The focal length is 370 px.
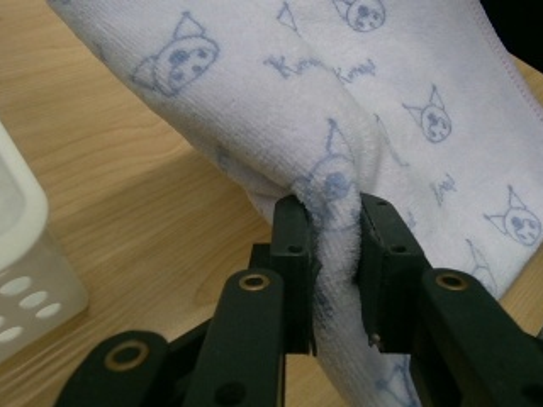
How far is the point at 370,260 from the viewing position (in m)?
0.083

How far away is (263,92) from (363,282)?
53 millimetres

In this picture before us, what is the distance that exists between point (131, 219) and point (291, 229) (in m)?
0.148

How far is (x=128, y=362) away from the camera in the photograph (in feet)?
0.189

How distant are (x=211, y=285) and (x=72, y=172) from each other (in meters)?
0.109

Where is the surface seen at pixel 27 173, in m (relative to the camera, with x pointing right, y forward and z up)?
(-0.077, 0.121, 0.009)

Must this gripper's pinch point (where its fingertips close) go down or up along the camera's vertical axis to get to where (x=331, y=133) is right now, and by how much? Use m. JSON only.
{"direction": "up", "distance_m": 0.026}

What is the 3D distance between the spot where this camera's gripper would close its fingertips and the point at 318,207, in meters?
0.021

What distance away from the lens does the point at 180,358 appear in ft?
0.214

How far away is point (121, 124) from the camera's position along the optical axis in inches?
9.71

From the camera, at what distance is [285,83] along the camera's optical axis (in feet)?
0.315

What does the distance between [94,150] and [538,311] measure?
11.16 inches

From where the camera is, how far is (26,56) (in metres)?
0.272

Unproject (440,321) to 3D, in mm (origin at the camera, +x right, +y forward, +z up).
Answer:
(28, 59, -20)

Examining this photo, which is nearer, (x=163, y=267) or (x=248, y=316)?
(x=248, y=316)

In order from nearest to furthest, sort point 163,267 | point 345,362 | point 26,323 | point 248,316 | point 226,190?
point 248,316 → point 345,362 → point 26,323 → point 163,267 → point 226,190

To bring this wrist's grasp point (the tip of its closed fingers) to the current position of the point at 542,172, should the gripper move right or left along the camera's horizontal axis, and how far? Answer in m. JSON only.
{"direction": "right", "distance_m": 0.120}

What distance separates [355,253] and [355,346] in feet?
0.075

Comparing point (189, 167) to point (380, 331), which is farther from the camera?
point (189, 167)

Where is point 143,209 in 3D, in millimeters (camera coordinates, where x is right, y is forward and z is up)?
(-72, 213, -3)

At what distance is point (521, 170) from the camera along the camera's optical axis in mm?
173

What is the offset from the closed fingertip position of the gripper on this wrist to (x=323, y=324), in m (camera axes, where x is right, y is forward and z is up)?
(-0.003, -0.022, -0.022)

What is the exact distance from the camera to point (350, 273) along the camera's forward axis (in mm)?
91

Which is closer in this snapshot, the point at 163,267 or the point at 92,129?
the point at 163,267

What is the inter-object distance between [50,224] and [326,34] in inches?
6.67

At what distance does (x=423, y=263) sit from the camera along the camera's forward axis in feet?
0.239

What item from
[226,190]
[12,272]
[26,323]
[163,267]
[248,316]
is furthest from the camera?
[226,190]
